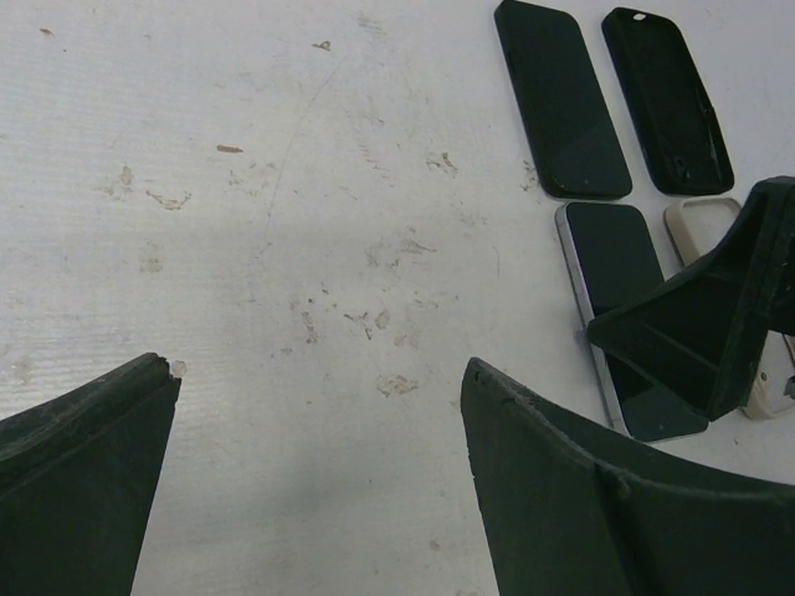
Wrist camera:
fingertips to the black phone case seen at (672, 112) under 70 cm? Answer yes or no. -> yes
